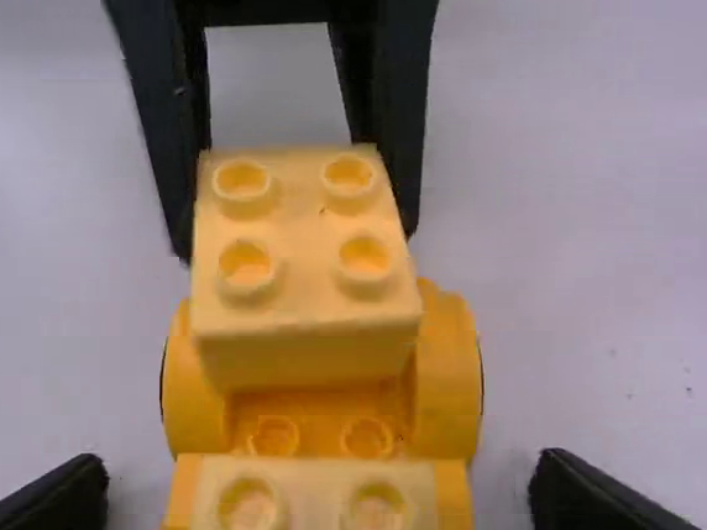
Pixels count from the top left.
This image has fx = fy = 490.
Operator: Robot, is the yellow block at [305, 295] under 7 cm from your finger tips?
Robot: Yes.
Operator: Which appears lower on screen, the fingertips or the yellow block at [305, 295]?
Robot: The fingertips.
